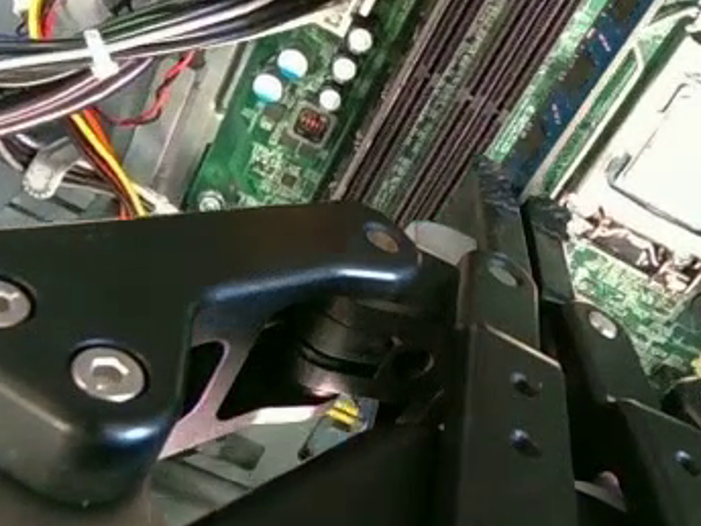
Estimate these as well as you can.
Pixel x=596, y=17 has a depth from the camera of 20 cm.
Straight-line distance, pixel x=577, y=314 to pixel x=691, y=490: 4 cm.
Along the camera's viewing axis, pixel x=691, y=490 is 8 cm out.
